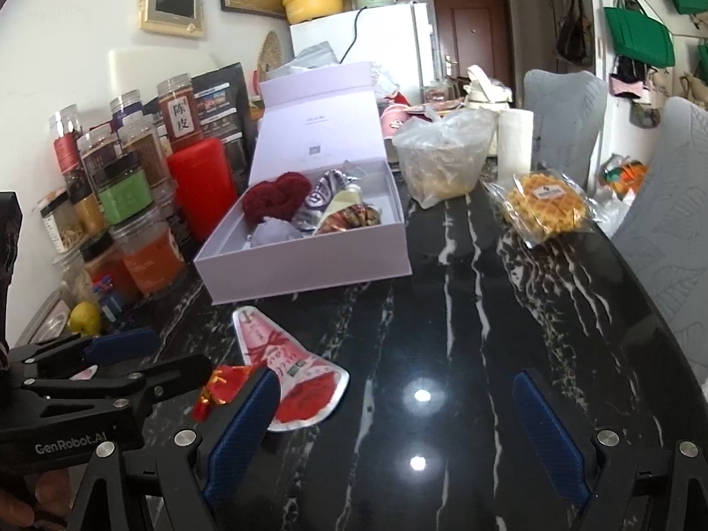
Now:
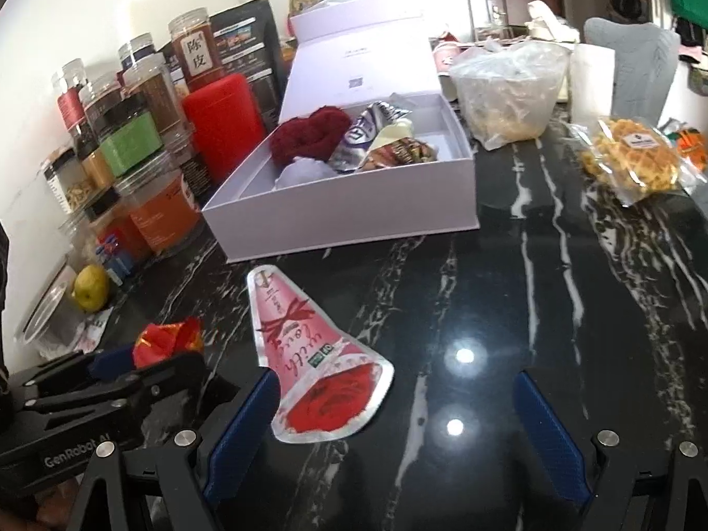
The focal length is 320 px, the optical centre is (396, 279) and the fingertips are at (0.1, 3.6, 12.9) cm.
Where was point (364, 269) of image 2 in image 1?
[324, 308]
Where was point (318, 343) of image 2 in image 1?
[293, 359]
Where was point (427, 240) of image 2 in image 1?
[372, 285]
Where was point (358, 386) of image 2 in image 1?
[324, 387]
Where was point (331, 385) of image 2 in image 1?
[304, 388]
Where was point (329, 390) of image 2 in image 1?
[303, 391]
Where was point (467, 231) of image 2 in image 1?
[403, 277]
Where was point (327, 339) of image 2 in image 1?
[300, 357]
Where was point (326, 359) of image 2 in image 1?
[300, 370]
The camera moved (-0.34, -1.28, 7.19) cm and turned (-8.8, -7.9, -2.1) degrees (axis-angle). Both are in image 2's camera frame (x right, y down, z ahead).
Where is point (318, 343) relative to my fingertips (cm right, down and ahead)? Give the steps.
Match in image 1: (293, 359)
Lens distortion: too large to triangulate
Estimated depth ≈ 17.3 cm
Right of the camera ≈ -4.4 cm
Down from the camera ≈ 3.5 cm
From the fingertips = (right, down, depth) − fingertips = (-4.4, 3.5, 17.3) − (0.1, 3.6, 12.9) = (-4.5, -0.1, 4.4) cm
Is that point where the fingertips would close? no
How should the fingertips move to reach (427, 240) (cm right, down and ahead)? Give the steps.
Match in image 1: (372, 285)
Lens distortion: too large to triangulate
Estimated depth ≈ 23.7 cm
Right of the camera = (x − centre x) × depth / focal length = (427 − 396) × 23.7 / 320 = 2.3 cm
Down from the camera = (y − centre y) × depth / focal length = (240 − 279) × 23.7 / 320 = -2.9 cm
From the fingertips = (right, down, depth) − fingertips = (2.3, -2.9, 23.7) − (0.1, 3.6, 12.9) = (2.2, -6.5, 10.8) cm
Is that point where the fingertips would close? no
